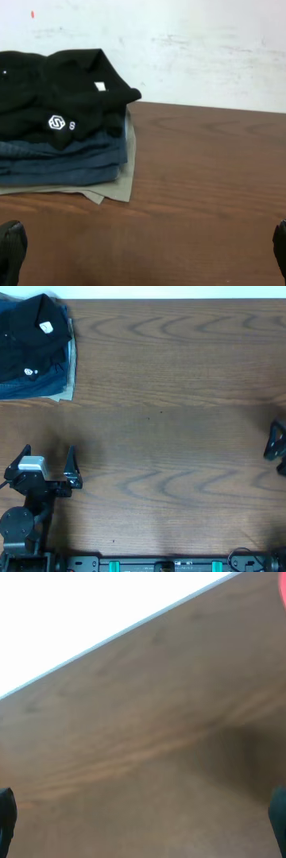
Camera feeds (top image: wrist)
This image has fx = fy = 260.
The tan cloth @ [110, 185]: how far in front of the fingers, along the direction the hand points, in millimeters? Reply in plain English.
To be level with the tan cloth @ [110, 185], the gripper must still advance 209mm.
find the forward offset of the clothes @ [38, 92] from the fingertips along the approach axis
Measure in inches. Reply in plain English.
Looking down the gripper's axis, the fingertips are behind the clothes @ [38, 92] by 9.4in.
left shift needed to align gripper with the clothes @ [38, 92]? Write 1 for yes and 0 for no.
1
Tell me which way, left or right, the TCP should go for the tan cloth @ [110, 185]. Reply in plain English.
To center on the tan cloth @ [110, 185], the arm must translate left.
